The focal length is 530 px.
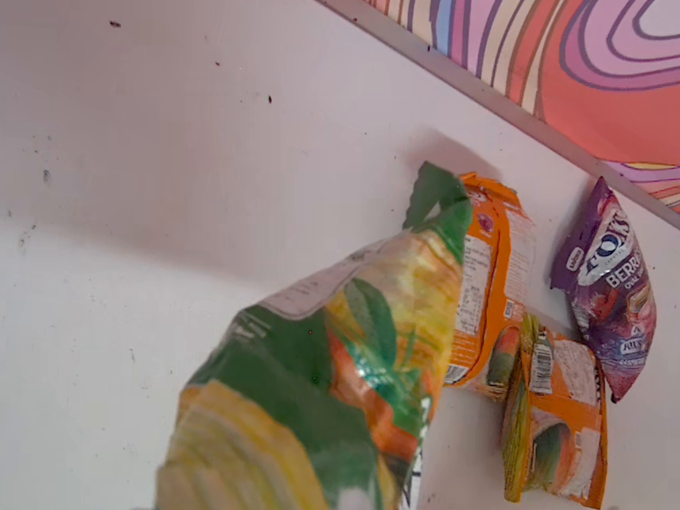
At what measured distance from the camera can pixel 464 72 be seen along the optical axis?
0.49 meters

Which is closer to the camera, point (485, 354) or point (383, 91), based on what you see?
point (485, 354)

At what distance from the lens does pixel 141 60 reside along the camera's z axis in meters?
0.29

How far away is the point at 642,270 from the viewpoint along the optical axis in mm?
514

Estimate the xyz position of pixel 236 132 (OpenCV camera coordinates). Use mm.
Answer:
(-63, -68, 326)

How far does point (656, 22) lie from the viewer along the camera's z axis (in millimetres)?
437

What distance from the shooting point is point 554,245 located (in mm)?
514

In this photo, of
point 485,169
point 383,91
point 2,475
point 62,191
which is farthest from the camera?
point 485,169

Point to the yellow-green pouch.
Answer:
(283, 487)

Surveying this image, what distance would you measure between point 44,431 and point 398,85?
32.0 cm

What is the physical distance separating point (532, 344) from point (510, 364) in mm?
25

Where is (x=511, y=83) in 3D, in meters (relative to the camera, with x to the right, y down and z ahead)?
(0.150, -0.140, 0.509)

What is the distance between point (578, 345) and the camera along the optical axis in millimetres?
473

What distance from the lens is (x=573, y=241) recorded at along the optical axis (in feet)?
1.67

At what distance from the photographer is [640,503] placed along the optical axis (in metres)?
0.56

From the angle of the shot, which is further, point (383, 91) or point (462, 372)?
point (383, 91)

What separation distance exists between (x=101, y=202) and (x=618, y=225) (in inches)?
17.95

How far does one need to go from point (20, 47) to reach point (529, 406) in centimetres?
39.2
